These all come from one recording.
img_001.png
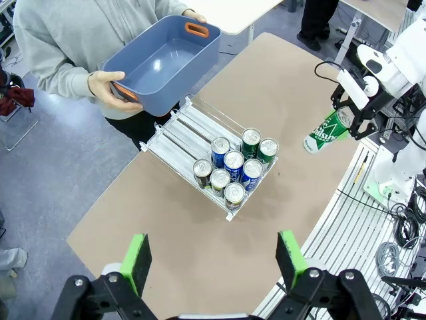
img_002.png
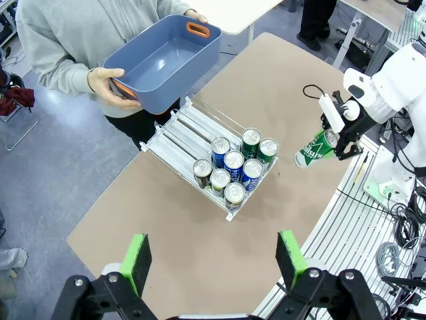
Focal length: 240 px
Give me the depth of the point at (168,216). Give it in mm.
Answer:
701
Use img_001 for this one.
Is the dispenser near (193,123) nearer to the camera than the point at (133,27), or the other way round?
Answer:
point at (133,27)
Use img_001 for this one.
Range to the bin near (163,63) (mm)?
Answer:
661
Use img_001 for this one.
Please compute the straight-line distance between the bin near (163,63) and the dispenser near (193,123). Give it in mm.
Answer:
233
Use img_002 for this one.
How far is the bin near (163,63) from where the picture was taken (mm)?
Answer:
657
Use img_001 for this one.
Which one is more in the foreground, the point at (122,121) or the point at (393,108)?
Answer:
point at (122,121)
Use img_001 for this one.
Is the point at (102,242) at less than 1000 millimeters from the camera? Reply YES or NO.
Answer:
YES
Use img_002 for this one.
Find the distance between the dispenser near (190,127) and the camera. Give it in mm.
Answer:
807
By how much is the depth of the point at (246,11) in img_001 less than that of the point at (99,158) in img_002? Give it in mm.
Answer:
689
